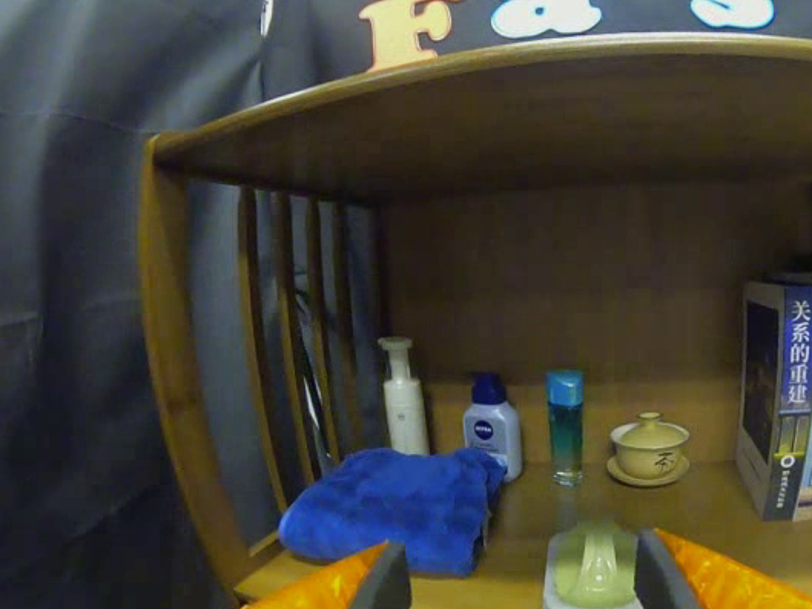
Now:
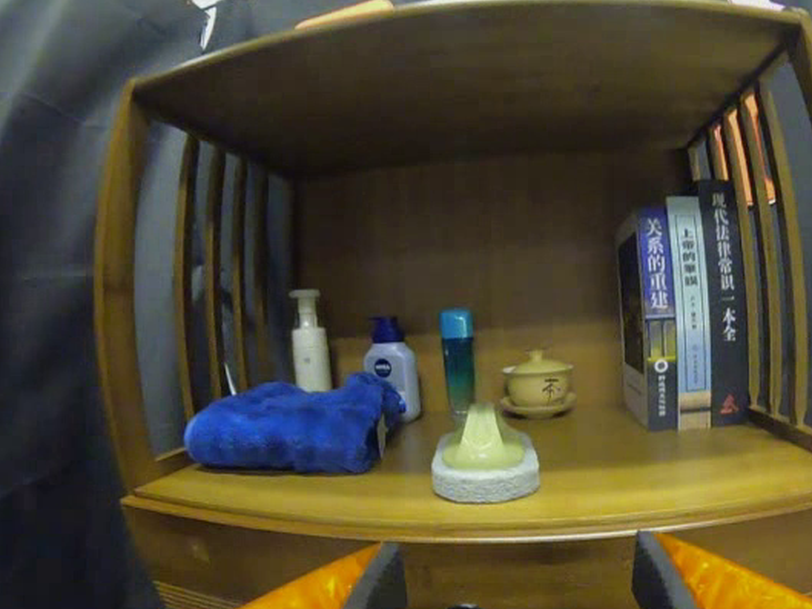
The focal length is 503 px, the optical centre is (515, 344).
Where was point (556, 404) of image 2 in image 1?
[667, 475]
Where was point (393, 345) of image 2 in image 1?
[495, 407]
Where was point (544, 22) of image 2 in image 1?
[695, 65]
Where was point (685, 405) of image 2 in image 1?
[804, 499]
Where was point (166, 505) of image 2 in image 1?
out of view
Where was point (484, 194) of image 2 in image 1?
[596, 227]
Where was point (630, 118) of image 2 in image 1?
[772, 157]
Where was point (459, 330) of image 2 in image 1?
[568, 397]
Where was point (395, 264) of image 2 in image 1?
[496, 305]
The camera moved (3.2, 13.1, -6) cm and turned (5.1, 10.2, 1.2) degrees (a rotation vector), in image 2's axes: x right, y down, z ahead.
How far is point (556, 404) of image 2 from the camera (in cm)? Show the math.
Match in image 1: (667, 475)
Lens distortion: too large to triangulate
Estimated depth ≈ 59.7 cm
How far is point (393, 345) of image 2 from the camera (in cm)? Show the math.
Match in image 1: (495, 407)
Lens distortion: too large to triangulate
Estimated depth ≈ 61.6 cm
